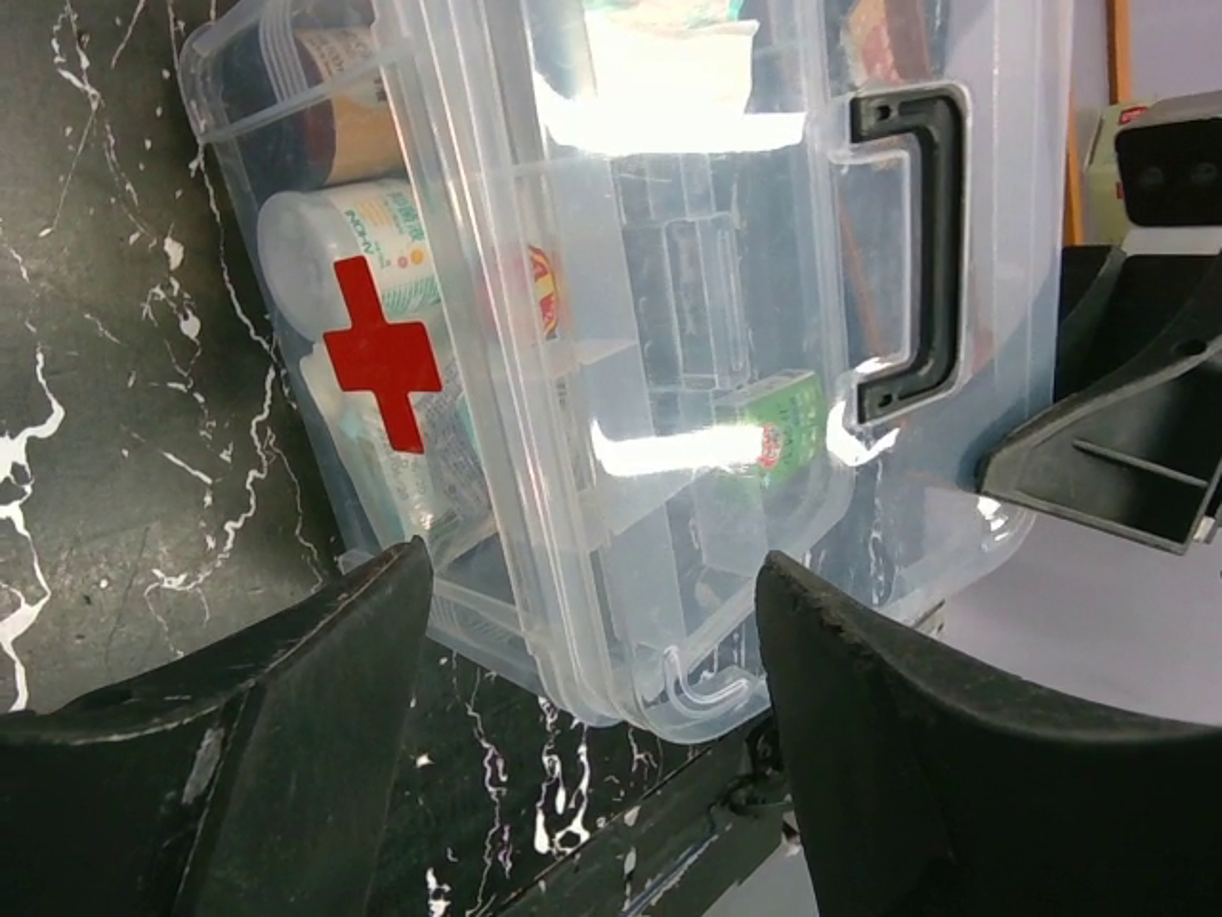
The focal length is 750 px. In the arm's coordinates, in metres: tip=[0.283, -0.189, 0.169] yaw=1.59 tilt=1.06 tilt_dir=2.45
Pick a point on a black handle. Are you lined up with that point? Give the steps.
Black handle: pixel (923, 113)
Going straight down, the gripper lands at: (246, 476)
Offset right in the image ~ 0.092 m
Offset up in the image ~ 0.099 m
Image right, in the arm's axes = (cos(yaw), sin(yaw)) = (cos(1.59), sin(1.59)) = (-0.019, 1.000)
Image up, in the arm's axes = (-sin(yaw), cos(yaw)) = (-1.000, -0.019)
Move = offset right * image right + offset up * image up = 0.092 * (-0.019, 1.000) + 0.099 * (-1.000, -0.019) = (-0.101, 0.090) m
Goal = tip + move = (0.283, -0.189) + (-0.101, 0.090) = (0.182, -0.099) m
Length of the move = sqrt((-0.101)**2 + 0.090**2) = 0.135 m
Lined up (within 0.02 m)? 0.135 >= 0.02, so no
